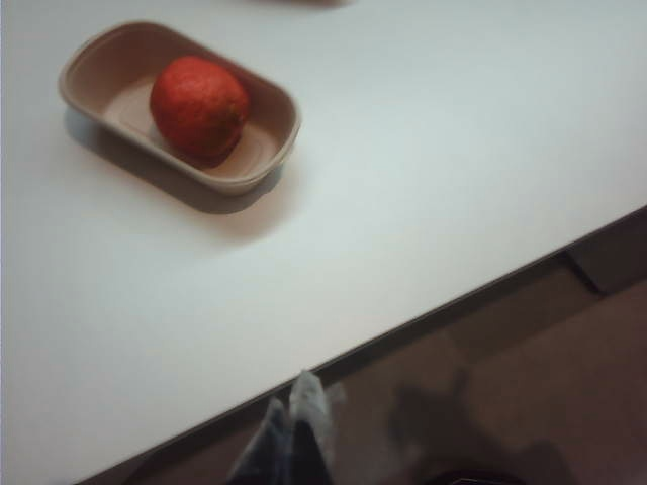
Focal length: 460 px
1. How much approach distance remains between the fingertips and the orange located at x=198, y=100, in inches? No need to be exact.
11 inches.
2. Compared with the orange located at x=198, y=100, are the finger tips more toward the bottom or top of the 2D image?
Bottom.
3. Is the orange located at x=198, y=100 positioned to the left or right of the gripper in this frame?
Left.
